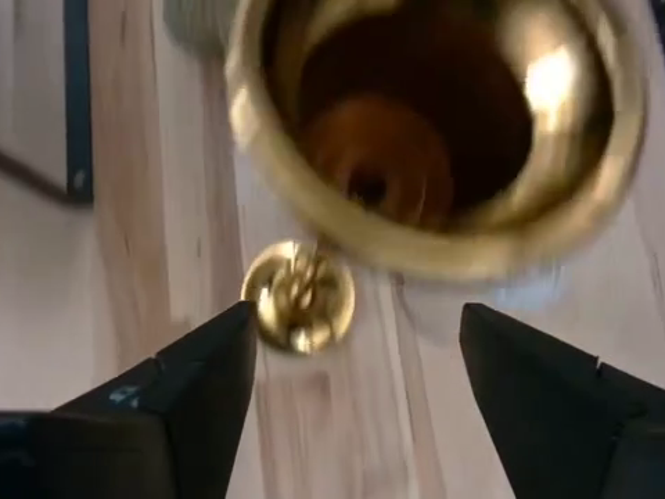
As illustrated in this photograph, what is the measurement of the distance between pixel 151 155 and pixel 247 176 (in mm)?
73

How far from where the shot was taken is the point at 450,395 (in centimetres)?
33.5

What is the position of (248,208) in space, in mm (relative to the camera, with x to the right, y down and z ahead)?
(-63, -31, 337)

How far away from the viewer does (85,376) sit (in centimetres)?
29.5

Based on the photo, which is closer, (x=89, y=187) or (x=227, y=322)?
(x=227, y=322)

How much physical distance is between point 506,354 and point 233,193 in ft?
0.92

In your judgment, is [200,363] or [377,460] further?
[377,460]

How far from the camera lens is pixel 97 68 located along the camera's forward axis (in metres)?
0.34

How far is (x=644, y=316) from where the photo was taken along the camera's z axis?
368 mm

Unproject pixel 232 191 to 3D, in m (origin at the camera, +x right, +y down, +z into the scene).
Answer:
(-0.076, -0.043, 0.338)

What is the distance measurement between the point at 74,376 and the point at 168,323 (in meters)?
0.07

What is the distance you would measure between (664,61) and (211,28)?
15.43 inches

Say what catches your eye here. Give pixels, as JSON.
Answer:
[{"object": "brass holder", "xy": [428, 132]}]

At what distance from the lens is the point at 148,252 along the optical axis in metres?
0.32

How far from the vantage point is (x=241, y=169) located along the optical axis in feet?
1.12

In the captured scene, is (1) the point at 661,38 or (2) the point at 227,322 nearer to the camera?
(2) the point at 227,322

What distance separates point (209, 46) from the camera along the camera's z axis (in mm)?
319

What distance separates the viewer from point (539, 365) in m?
0.07
